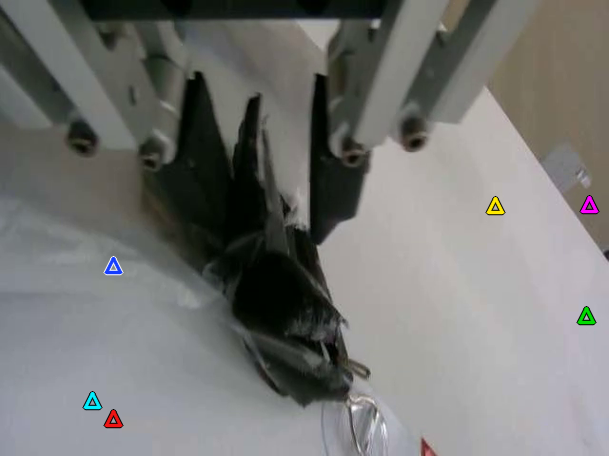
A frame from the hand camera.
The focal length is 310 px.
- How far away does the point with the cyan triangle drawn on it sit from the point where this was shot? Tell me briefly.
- It's about 4 inches away.
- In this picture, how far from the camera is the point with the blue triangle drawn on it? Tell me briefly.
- 4 inches.
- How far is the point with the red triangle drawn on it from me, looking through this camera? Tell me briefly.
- Estimated at 4 inches.
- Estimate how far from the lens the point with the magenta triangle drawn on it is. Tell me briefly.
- Looks like 57 inches.
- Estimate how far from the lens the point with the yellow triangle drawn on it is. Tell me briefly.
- Somewhere near 16 inches.
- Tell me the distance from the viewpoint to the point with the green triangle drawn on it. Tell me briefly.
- The depth is 17 inches.
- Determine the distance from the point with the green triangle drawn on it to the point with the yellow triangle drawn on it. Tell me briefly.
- Around 8 inches, point to point.
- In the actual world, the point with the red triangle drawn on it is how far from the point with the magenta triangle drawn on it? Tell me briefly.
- They're about 76 inches apart.
